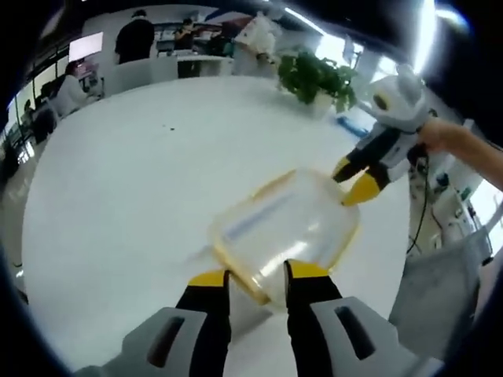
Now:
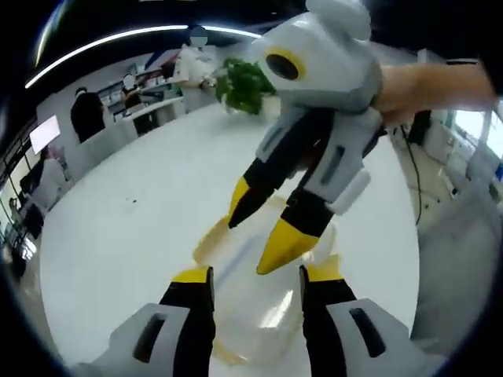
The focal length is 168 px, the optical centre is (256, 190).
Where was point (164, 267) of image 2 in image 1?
[190, 197]
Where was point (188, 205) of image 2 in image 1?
[228, 152]
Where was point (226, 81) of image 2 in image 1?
[292, 63]
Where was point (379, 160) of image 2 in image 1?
[394, 190]
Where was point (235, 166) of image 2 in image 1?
[277, 138]
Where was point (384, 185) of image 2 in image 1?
[392, 211]
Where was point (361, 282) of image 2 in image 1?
[356, 274]
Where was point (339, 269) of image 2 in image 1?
[342, 255]
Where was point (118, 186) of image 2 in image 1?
[154, 112]
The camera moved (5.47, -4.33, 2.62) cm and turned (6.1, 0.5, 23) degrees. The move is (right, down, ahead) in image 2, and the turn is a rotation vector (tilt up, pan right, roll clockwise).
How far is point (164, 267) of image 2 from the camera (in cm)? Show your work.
In image 1: (190, 197)
Lens distortion: too large to triangulate
Depth by eye ~ 20.7 cm
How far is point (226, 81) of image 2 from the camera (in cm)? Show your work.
In image 1: (292, 63)
Lens distortion: too large to triangulate
Depth by eye ~ 51.8 cm
